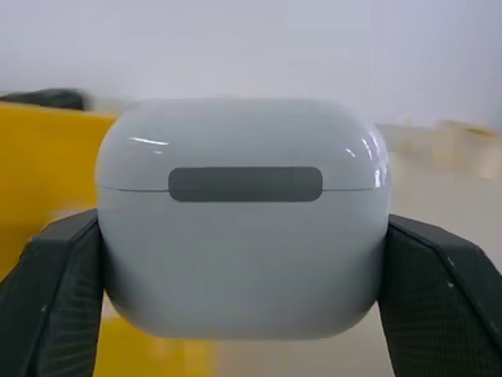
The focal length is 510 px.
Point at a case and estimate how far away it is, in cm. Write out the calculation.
Location: (245, 213)
Edges: (98, 218), (387, 218)
Size in pixels = 387 − 98 = 289 px
Physical size ≈ 5.0 cm
Depth = focal length × physical size ÷ size in pixels = 510 × 5.0 ÷ 289 = 8.8 cm
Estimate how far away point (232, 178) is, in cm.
8.5
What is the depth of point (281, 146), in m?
0.084
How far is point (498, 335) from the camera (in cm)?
6.0
